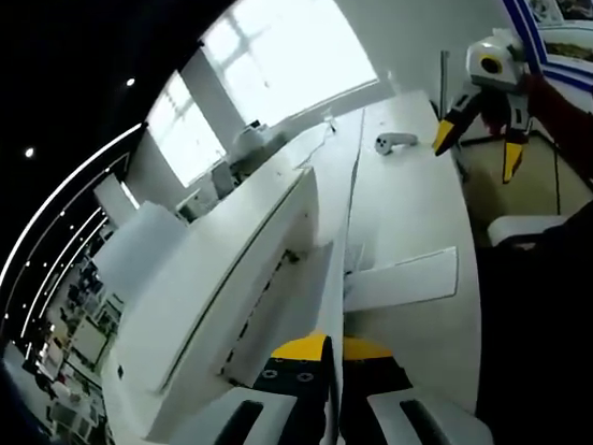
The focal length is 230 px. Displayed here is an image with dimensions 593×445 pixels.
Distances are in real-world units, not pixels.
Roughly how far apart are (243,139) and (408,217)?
7.708ft

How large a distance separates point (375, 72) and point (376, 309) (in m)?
2.30

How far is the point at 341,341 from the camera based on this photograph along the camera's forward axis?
9.4 centimetres

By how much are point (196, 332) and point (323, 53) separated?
2.53 m

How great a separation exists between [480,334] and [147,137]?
203.94 inches

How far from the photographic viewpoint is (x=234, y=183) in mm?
2636

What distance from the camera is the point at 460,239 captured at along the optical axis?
245mm

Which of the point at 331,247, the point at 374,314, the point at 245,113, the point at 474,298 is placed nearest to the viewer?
the point at 474,298

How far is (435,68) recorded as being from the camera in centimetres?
144.4

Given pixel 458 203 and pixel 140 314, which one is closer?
pixel 140 314

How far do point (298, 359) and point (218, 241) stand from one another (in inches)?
8.62

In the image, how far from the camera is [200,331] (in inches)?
6.36

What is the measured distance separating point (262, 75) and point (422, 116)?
7.288 feet

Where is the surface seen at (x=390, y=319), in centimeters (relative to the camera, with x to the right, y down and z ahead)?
(10.4, 11.1, 22.4)

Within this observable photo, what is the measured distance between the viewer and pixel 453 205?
11.68 inches

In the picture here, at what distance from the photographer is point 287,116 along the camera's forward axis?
2508mm

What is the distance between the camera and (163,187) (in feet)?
14.52

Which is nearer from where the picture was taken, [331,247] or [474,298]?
[474,298]

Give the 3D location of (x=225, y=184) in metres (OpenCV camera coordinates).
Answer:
(-0.847, -0.447, 2.555)

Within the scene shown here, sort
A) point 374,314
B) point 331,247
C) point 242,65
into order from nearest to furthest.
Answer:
point 374,314 < point 331,247 < point 242,65

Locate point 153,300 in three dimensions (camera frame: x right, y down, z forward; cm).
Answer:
(-20.5, 10.5, 25.8)

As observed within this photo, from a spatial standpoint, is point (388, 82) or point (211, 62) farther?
point (211, 62)

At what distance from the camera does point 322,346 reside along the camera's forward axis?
9.3cm
